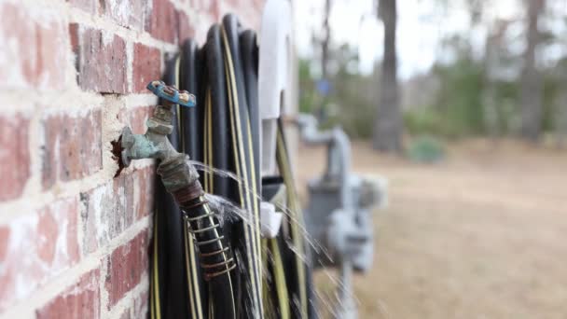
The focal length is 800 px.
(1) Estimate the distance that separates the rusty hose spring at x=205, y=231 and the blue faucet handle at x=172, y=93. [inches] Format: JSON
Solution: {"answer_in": 5.9}
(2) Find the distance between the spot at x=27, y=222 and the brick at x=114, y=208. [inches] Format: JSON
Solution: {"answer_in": 6.4}
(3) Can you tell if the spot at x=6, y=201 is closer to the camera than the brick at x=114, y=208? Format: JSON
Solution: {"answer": true}
